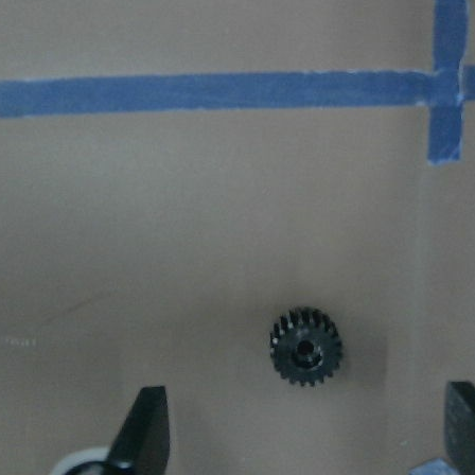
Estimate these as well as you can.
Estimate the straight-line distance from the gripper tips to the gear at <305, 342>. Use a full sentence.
The gap between the jaw tips and the gear at <305, 342> is about 2.3 centimetres.

